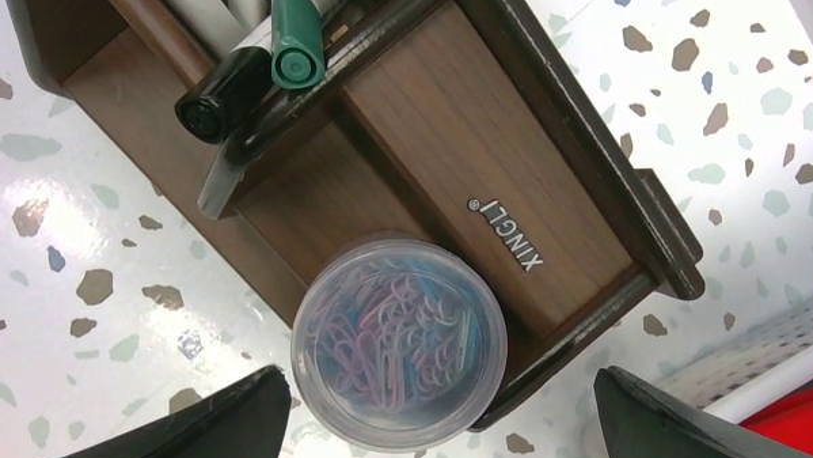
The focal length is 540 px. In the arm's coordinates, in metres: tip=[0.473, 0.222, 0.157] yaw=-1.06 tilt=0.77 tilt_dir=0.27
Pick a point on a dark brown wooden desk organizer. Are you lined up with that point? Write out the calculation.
Dark brown wooden desk organizer: pixel (448, 105)
Going straight down, the gripper lands at: (437, 372)
Offset right in the image ≈ 0.003 m
Offset up in the image ≈ 0.074 m
Image right, in the arm's axes = (cos(yaw), sin(yaw)) = (cos(-1.06), sin(-1.06)) = (0.489, -0.872)
Image up, in the arm's axes = (-sin(yaw), cos(yaw)) = (0.872, 0.489)
Move = offset right × image right + offset up × image up = 0.003 × (0.489, -0.872) + 0.074 × (0.872, 0.489) = (0.066, 0.034) m
New position = tip + move = (0.473, 0.222) + (0.066, 0.034) = (0.539, 0.256) m
Distance to move = √(0.066² + 0.034²) = 0.074 m
Lined up (within 0.02 m)? 0.074 ≥ 0.02, so no
